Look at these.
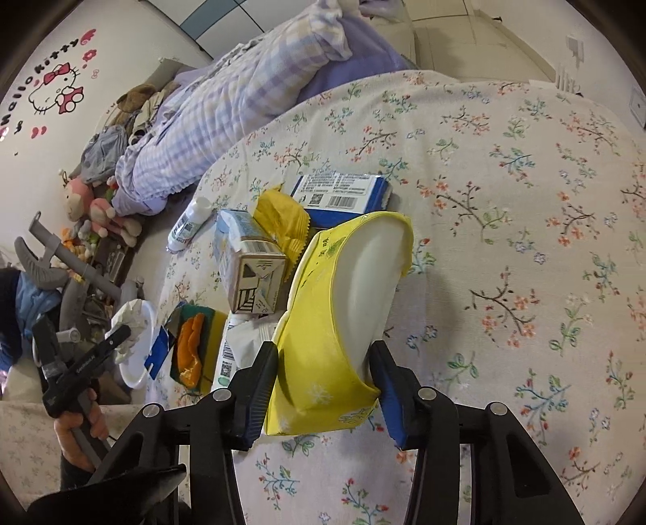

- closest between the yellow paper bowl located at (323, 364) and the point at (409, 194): The yellow paper bowl located at (323, 364).
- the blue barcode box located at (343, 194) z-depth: 196 millimeters.
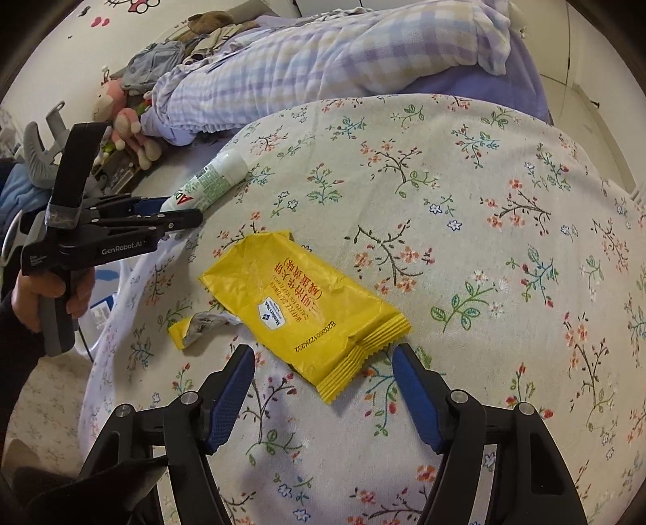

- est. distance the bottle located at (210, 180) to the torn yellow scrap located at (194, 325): 137 millimeters.
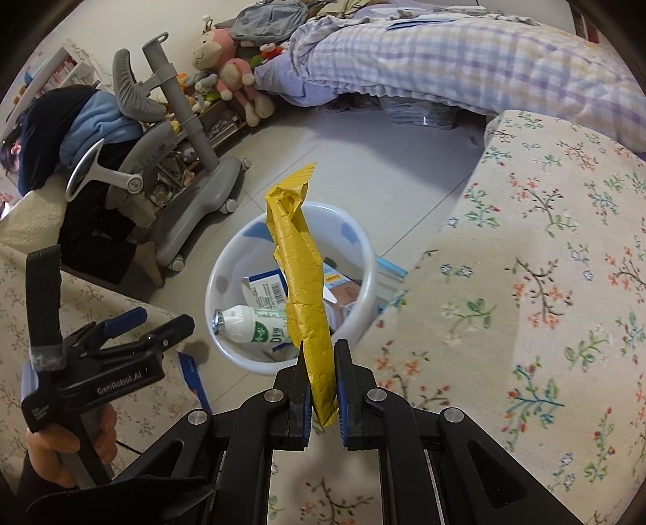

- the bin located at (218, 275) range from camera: 271 millimeters.
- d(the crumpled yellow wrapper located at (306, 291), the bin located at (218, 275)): 203 millimeters.
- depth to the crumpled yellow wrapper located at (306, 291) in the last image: 105 millimeters.
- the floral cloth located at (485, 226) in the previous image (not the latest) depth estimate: 138 millimeters.
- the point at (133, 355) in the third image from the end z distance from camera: 443 millimeters.
